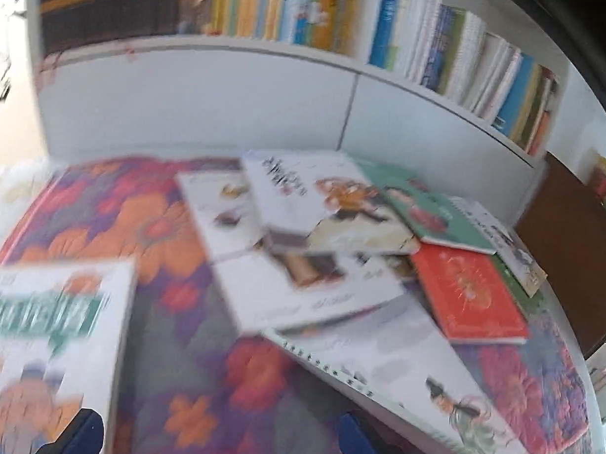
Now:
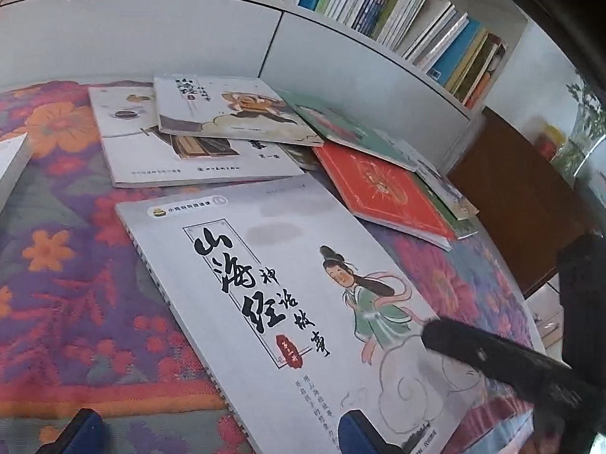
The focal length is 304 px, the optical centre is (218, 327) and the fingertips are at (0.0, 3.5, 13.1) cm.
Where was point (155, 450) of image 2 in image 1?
out of view
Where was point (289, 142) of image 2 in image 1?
[389, 252]
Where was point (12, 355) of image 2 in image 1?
out of view
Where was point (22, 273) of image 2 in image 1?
[170, 447]
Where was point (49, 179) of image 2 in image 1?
[166, 318]
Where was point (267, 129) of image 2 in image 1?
[368, 237]
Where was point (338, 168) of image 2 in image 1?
[433, 278]
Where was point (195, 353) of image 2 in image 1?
out of view
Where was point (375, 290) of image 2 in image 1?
[469, 413]
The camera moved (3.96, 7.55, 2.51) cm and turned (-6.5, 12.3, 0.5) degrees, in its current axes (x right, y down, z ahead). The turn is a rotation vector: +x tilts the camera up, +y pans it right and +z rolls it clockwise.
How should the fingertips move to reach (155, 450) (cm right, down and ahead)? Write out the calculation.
Same point in image 1: out of view, so can't triangulate
Depth ≈ 11.2 cm
Right of the camera ≈ -2.5 cm
Down from the camera ≈ 4.9 cm
Offset = (right, down, depth) - fingertips = (-2.5, 4.9, 11.2) - (0.0, 3.5, 13.1) = (-2.5, 1.4, -1.9) cm
If I closed now, would that point be between the fingertips? maybe
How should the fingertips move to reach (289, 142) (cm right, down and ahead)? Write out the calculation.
Same point in image 1: (389, 252)
Lens distortion: too large to triangulate
Depth ≈ 25.2 cm
Right of the camera ≈ 7.0 cm
Down from the camera ≈ -18.2 cm
Offset = (right, down, depth) - fingertips = (7.0, -18.2, 25.2) - (0.0, 3.5, 13.1) = (7.0, -21.7, 12.1) cm
If I closed now, would that point be between the fingertips? no
